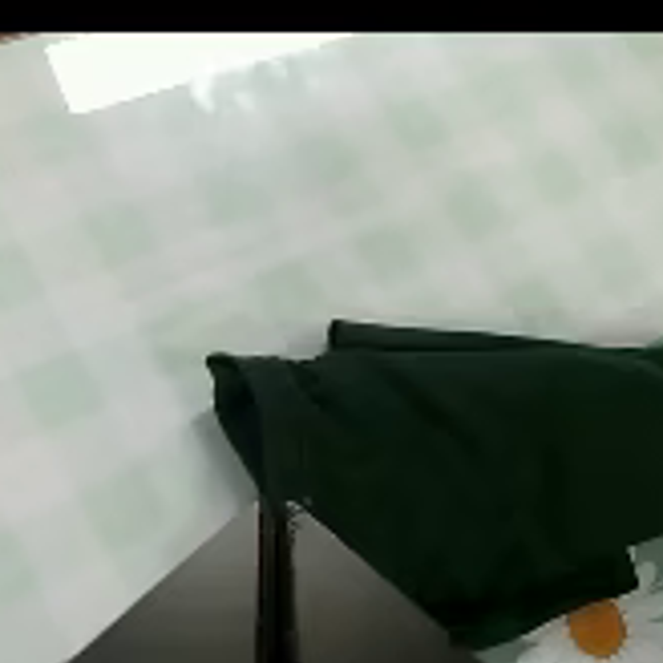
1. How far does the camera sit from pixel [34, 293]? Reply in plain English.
57.1 cm from the camera.
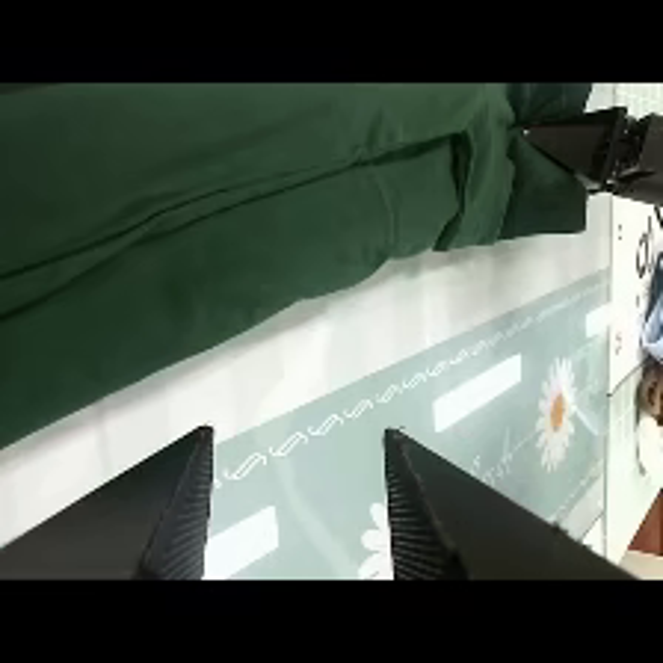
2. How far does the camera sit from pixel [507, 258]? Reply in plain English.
62.5 cm from the camera.
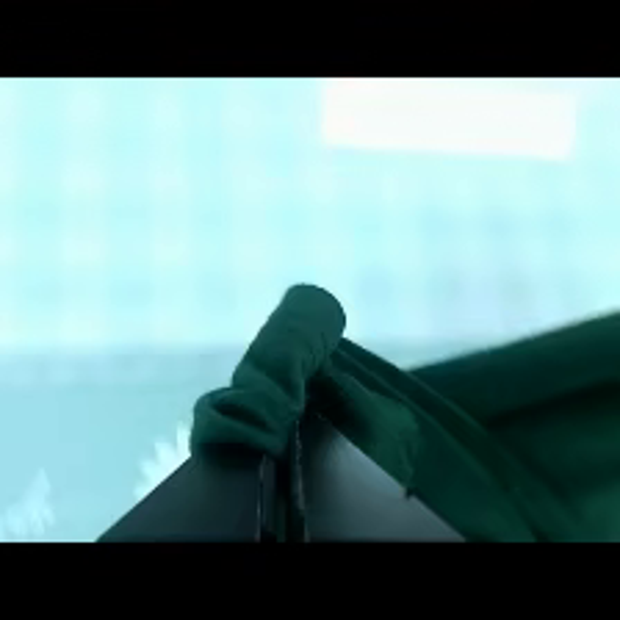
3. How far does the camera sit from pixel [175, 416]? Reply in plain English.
56.2 cm from the camera.
